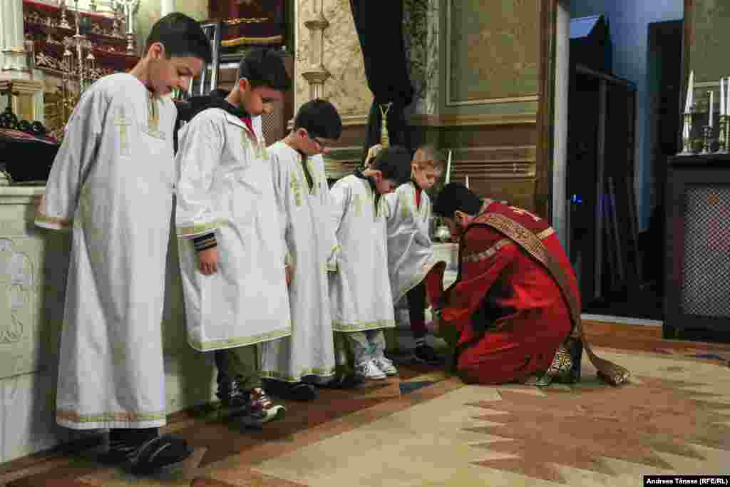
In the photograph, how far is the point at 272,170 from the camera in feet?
9.68

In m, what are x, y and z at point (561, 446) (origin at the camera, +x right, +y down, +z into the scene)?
(0.67, 0.69, 2.55)

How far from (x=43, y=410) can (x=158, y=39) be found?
4.03ft

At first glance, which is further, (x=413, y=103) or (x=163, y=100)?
(x=413, y=103)

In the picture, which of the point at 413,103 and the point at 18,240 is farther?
the point at 413,103

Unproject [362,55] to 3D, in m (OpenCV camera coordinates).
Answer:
(-0.02, -1.45, 5.80)

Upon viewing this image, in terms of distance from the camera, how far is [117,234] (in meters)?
2.19

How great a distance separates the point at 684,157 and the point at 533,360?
1.97 meters

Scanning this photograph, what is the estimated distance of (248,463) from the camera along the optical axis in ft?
7.73

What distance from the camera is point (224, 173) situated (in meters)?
2.67

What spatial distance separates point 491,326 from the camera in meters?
3.61

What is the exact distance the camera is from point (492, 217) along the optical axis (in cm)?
364

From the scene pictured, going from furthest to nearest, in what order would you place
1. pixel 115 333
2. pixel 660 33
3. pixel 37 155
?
pixel 660 33 > pixel 37 155 > pixel 115 333

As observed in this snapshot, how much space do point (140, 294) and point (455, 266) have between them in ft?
10.1

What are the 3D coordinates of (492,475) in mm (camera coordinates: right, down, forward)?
(383, 693, 2250)

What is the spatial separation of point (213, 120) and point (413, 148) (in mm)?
3223

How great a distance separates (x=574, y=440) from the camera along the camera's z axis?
2611mm

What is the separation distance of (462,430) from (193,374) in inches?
42.3

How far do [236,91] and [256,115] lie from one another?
0.11 meters

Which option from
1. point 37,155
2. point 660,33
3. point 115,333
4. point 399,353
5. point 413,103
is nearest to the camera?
point 115,333

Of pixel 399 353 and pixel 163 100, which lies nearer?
pixel 163 100

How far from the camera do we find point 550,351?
3.49 m

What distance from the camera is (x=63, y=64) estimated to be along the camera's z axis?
372cm
